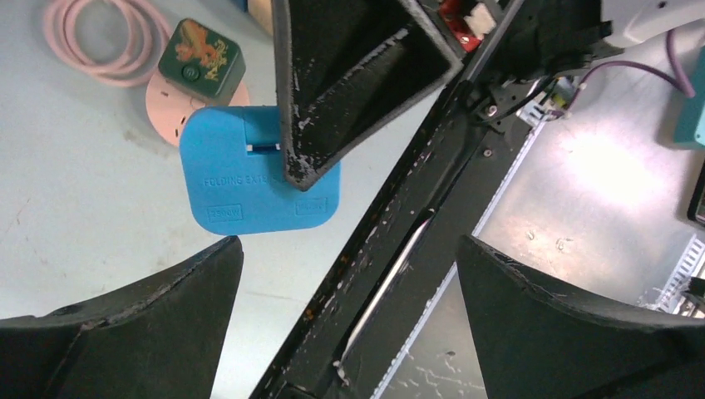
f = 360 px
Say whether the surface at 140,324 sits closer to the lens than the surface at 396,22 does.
Yes

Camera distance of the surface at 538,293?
The camera is 8.5 cm from the surface at 538,293.

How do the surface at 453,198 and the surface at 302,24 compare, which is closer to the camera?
The surface at 302,24 is the nearer one.

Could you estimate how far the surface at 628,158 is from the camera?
The depth is 53.1 cm.

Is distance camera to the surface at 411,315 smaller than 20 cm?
No

